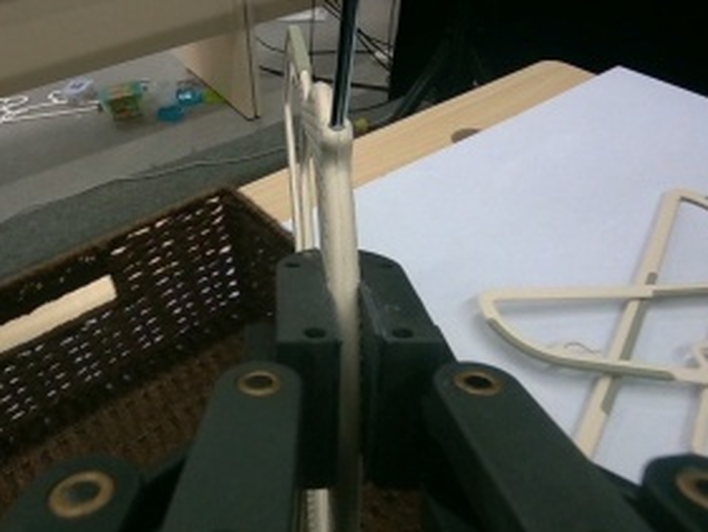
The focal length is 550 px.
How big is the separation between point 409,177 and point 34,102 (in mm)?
2052

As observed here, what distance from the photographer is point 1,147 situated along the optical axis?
1798 mm

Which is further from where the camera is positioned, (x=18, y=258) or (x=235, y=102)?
(x=235, y=102)

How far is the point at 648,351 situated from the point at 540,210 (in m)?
0.164

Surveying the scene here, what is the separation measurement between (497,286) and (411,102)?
1.293m

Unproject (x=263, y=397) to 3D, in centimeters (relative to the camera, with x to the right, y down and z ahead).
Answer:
(-1.2, 1.7, 7.1)

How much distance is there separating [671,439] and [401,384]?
35.8 centimetres

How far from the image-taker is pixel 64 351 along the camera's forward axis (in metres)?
0.338

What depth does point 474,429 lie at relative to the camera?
0.068 m

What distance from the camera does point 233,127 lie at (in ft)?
6.220

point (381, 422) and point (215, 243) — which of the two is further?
point (215, 243)

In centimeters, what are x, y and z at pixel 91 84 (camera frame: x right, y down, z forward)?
(-104.0, -72.2, 204.9)

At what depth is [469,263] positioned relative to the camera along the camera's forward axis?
0.479 m

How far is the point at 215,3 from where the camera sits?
5.229ft

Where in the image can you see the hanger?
(336,170)

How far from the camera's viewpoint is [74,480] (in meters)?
0.058

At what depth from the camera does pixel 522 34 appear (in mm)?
1448
